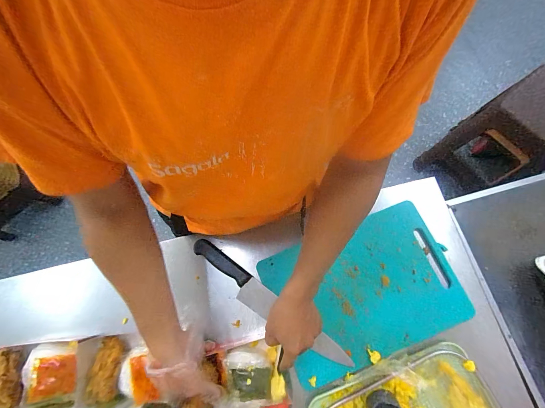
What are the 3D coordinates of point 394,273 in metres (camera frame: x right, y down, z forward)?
(0.237, 0.136, 0.542)

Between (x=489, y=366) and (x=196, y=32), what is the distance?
2.226 ft

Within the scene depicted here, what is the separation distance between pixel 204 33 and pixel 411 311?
55.6 centimetres

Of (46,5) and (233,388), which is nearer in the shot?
(46,5)

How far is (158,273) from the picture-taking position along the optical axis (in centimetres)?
41.3

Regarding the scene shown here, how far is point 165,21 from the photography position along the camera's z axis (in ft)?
0.544

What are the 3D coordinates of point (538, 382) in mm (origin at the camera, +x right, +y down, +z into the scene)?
(484, 325, 505)

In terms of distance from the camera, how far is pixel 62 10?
0.531 feet

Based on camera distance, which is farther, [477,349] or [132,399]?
[477,349]

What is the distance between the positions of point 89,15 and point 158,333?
381 millimetres

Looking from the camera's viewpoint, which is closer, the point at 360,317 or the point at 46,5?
the point at 46,5

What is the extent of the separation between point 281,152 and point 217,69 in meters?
0.099

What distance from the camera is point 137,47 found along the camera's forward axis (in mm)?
174

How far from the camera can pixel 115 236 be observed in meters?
0.374

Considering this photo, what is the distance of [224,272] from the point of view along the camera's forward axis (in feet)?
1.817

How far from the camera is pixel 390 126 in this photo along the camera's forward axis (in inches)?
12.04

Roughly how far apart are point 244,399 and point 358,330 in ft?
0.761

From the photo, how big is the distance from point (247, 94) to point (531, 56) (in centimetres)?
202.4

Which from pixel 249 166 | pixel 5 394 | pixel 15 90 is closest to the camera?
pixel 15 90

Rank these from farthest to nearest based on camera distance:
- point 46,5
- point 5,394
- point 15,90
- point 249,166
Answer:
point 5,394
point 249,166
point 15,90
point 46,5

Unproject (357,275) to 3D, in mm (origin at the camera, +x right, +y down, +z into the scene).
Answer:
(166, 141, 545)

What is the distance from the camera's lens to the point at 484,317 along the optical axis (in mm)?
527

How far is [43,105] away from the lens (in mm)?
199
